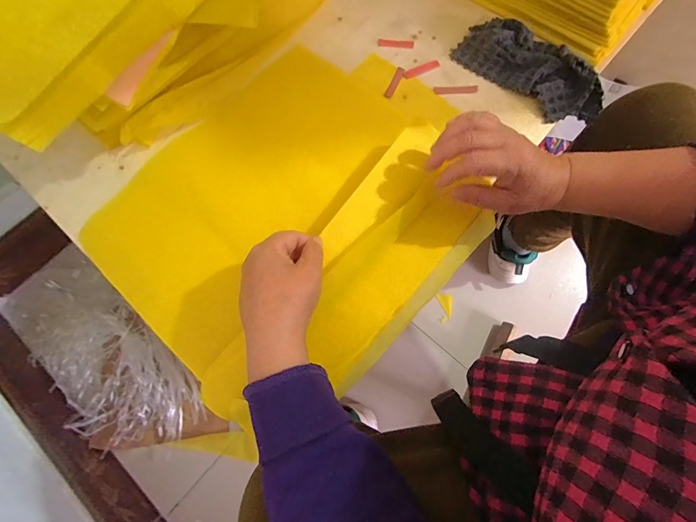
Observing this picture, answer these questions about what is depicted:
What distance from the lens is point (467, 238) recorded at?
393 millimetres

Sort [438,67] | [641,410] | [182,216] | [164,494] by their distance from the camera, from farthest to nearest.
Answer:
1. [164,494]
2. [438,67]
3. [182,216]
4. [641,410]

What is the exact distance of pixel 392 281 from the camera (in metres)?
0.363

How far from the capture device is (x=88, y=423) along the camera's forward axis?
2.392ft

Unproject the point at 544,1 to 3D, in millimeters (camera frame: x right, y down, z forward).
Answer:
(244, -322, 417)

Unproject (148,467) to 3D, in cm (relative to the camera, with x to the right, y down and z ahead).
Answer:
(-40.2, 41.6, 72.0)

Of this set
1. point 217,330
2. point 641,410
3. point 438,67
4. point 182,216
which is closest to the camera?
point 641,410

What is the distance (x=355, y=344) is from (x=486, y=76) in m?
0.371

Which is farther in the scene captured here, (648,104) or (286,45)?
(286,45)

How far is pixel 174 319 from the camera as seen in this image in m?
0.359

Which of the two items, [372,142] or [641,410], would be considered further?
[372,142]

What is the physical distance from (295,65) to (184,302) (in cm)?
32.8

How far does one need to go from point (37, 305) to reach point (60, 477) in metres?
0.403

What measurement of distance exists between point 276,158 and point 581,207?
327 mm

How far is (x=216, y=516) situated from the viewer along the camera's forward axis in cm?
69.6

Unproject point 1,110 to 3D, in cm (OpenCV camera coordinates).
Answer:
(-25.0, -10.9, 25.6)

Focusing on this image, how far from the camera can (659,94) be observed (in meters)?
0.366

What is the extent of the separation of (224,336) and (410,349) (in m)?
0.490

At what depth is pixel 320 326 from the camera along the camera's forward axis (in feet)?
1.144

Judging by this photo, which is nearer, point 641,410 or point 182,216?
point 641,410

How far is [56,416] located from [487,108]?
93.6 cm

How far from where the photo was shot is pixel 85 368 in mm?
762

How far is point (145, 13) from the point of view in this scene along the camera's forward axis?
0.292m
